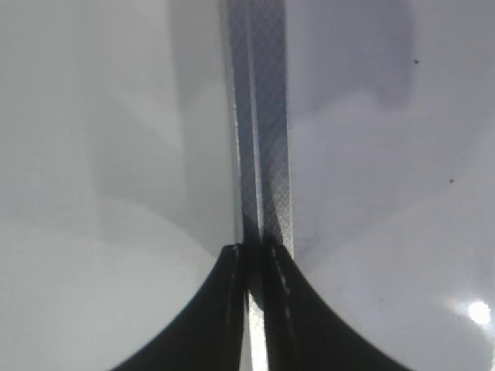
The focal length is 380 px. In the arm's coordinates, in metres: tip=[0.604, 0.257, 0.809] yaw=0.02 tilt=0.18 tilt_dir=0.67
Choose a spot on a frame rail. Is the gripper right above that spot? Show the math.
Frame rail: pixel (263, 139)
Spot straight below the gripper: (253, 267)
Offset right in the picture: about 0.002 m
Offset up in the picture: about 0.043 m
Picture right, in the arm's axes = (cos(yaw), sin(yaw)) = (cos(0.02), sin(0.02)) = (1.000, 0.020)
Picture up, in the arm's axes = (-sin(yaw), cos(yaw)) = (-0.020, 1.000)
Move = offset right * picture right + offset up * picture up = 0.002 * (1.000, 0.020) + 0.043 * (-0.020, 1.000) = (0.001, 0.043) m
New position = tip + move = (0.604, 0.257) + (0.001, 0.043) = (0.605, 0.300) m
Length of the move = sqrt(0.001^2 + 0.043^2) = 0.043 m
Lined up (within 0.02 m)? 0.043 >= 0.02, so no
